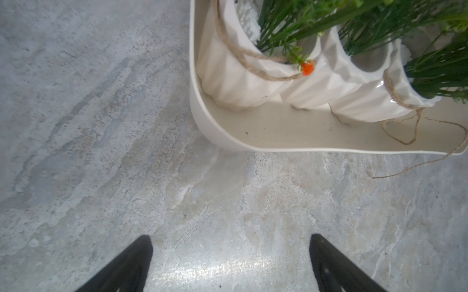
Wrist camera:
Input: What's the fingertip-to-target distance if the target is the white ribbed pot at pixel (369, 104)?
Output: I estimate 211mm.
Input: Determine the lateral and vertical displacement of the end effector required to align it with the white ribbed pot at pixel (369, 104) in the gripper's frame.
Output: The gripper should go 161mm right and 45mm up.
